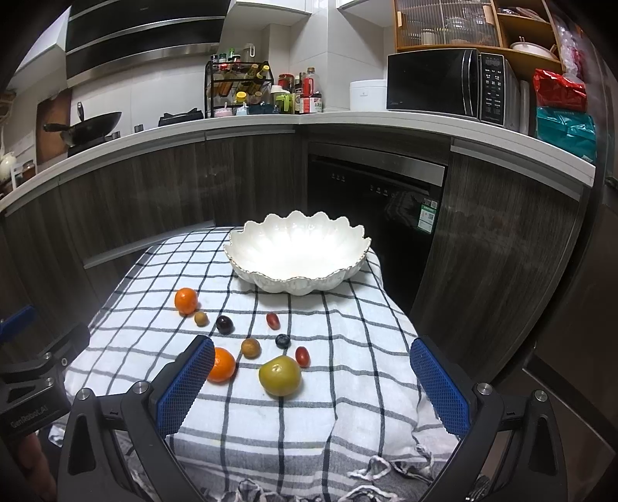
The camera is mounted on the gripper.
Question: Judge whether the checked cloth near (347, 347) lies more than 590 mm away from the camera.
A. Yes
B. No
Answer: B.

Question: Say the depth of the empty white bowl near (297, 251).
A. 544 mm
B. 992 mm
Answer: A.

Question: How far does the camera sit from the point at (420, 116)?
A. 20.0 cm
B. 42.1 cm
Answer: B.

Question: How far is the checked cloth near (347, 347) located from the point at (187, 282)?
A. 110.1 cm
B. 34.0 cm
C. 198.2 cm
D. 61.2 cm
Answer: B.

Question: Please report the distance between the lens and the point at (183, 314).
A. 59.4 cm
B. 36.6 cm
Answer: B.

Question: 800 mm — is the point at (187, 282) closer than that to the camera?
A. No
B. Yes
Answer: B.

